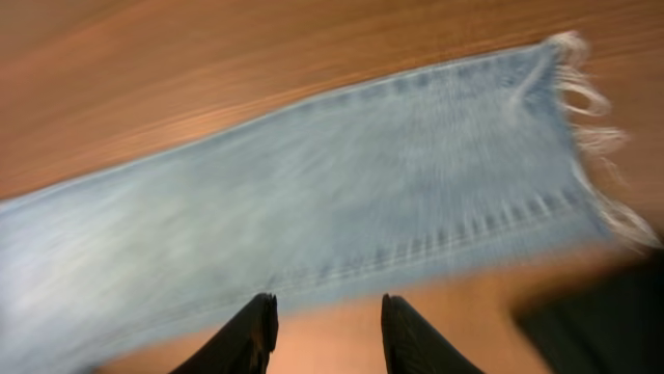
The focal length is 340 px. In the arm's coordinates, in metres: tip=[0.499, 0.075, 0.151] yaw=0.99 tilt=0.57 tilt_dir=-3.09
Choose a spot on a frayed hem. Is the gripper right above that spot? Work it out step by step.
Frayed hem: pixel (591, 104)
Spot straight below the gripper: (408, 237)
Offset right in the picture ≈ 0.113 m
Offset up in the picture ≈ 0.088 m
Picture right, in the arm's axes = (cos(yaw), sin(yaw)) = (cos(0.99), sin(0.99)) = (0.549, 0.836)
Picture up, in the arm's axes = (-sin(yaw), cos(yaw)) = (-0.836, 0.549)
Move = offset right × picture right + offset up × picture up = 0.113 × (0.549, 0.836) + 0.088 × (-0.836, 0.549) = (-0.012, 0.143) m
Target = tip + move = (0.499, 0.075) + (-0.012, 0.143) = (0.487, 0.218) m
Length of the move = √((-0.012)² + 0.143²) = 0.144 m
Lined up (within 0.02 m)? 0.144 ≥ 0.02, so no
